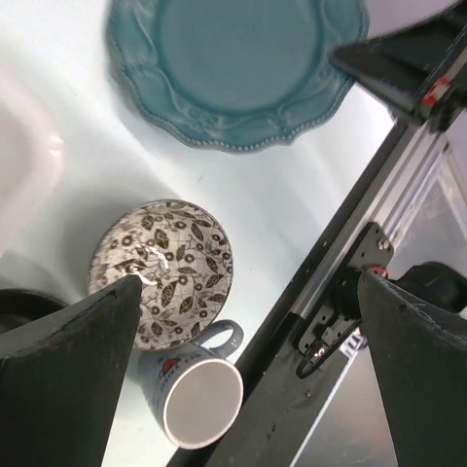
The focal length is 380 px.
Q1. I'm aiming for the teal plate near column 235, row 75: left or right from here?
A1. left

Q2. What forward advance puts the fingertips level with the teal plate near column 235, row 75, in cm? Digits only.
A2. 22

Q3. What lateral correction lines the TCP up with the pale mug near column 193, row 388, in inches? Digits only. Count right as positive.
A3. -2

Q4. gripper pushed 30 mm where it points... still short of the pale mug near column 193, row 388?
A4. no

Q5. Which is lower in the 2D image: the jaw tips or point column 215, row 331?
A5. point column 215, row 331

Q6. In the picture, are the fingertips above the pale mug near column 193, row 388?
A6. yes

